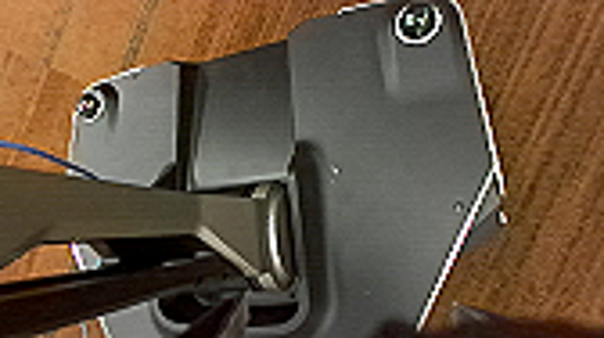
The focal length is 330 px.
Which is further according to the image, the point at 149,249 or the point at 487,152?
the point at 487,152

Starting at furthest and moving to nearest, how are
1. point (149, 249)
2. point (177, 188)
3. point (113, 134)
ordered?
point (113, 134) > point (177, 188) > point (149, 249)

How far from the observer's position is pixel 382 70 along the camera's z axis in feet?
1.348

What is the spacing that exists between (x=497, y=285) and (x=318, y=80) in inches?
19.25

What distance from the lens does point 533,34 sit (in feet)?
1.932

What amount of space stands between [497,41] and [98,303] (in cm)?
72.0

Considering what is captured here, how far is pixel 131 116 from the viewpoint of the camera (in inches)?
21.01

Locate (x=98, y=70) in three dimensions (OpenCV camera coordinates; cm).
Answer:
(-57.8, -28.3, 92.7)

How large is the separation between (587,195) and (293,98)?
529mm

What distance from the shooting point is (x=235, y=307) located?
0.394 feet

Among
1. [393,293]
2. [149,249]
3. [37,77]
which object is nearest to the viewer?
[149,249]

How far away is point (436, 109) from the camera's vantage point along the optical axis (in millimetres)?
384

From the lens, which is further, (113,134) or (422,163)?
(113,134)

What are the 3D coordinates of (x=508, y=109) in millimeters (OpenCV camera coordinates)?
(381, -109, 597)

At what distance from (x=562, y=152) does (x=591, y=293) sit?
237mm

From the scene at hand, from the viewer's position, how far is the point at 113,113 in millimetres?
545

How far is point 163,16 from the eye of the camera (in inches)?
34.17

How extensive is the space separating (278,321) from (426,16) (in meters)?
0.403

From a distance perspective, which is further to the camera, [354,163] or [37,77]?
[37,77]

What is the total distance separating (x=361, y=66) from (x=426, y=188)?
17.6 cm

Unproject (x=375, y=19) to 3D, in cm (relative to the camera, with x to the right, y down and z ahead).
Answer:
(9.8, -19.6, 42.6)

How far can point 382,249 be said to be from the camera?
367mm

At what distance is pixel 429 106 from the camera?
1.270 ft
